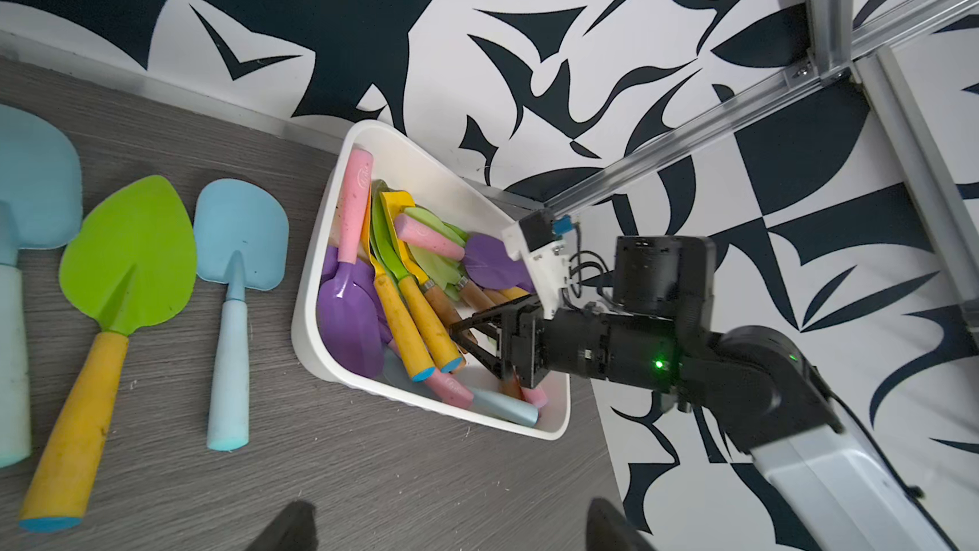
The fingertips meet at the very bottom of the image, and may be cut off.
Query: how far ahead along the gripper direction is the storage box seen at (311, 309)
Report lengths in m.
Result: Roughly 0.184 m ahead of the tips.
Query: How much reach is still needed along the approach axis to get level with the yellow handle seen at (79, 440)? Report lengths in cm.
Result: 9.4 cm forward.
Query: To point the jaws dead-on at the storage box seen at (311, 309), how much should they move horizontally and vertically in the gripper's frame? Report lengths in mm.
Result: Move the gripper 94 mm left and 38 mm down.
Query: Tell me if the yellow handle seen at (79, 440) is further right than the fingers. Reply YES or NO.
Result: NO.
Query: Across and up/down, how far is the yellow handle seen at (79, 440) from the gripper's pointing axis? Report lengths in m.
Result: Shift 0.199 m left and 0.068 m down.
